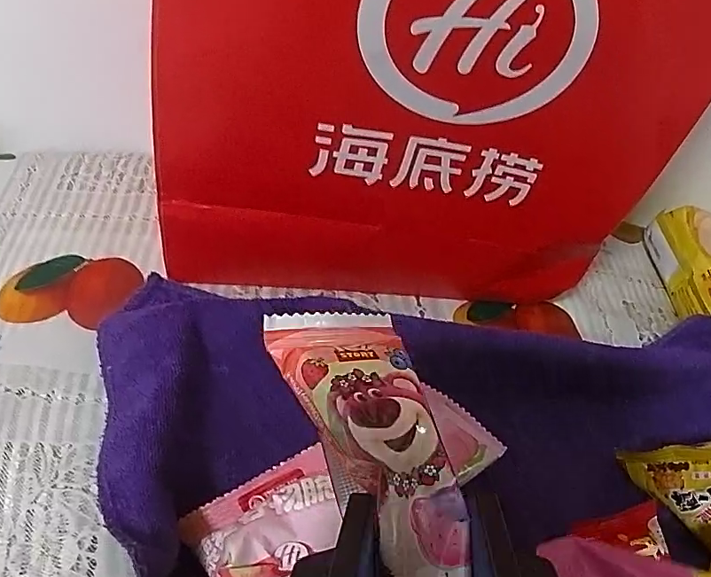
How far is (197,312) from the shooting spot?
8.44 inches

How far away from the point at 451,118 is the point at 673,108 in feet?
0.317

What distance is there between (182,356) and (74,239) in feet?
0.432

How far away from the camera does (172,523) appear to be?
6.35 inches

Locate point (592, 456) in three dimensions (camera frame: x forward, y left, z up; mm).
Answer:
(238, -115, -80)

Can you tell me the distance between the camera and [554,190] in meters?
0.230

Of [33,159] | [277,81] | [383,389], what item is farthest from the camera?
[33,159]

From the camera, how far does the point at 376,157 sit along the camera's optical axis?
0.216 m

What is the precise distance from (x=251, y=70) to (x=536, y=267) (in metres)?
0.173

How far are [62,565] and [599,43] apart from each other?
0.279 metres

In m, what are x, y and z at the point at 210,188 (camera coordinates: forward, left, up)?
(0.228, 0.063, 0.044)

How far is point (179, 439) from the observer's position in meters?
0.184

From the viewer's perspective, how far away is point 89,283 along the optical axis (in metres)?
0.259

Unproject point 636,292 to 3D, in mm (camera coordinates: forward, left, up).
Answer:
(347, -196, 2)

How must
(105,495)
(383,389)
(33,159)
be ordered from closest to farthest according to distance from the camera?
1. (383,389)
2. (105,495)
3. (33,159)

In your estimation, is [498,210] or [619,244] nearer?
[498,210]

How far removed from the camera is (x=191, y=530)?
0.551ft

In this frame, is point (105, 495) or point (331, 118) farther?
point (331, 118)

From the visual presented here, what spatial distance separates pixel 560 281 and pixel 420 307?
0.081 metres

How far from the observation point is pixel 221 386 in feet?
0.693

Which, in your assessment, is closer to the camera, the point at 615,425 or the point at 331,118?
the point at 331,118

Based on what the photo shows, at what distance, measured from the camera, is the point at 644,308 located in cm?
33.6
